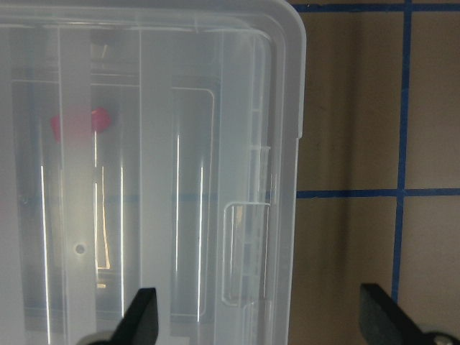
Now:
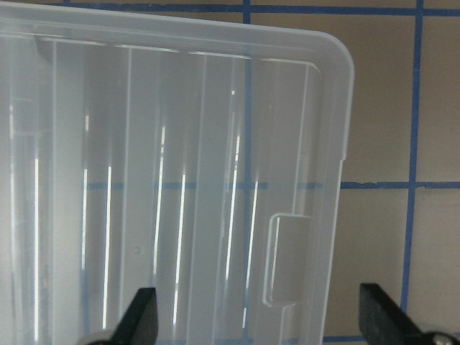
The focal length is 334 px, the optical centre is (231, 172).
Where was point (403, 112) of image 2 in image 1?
out of view
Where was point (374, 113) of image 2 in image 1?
out of view
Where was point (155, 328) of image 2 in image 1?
on the gripper
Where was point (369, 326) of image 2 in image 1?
on the gripper
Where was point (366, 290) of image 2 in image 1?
on the gripper
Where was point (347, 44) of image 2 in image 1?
out of view
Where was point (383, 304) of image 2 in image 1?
on the gripper
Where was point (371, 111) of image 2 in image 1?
out of view
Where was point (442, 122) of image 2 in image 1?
out of view
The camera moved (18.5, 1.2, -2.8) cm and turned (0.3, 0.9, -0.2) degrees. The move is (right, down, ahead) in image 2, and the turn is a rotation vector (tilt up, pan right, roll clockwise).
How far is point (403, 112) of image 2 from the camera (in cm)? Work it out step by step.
In image 1: out of view, so can't triangulate
Estimated depth ≈ 47.8 cm
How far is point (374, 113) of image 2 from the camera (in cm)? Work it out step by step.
In image 1: out of view, so can't triangulate
Estimated depth ≈ 47.6 cm
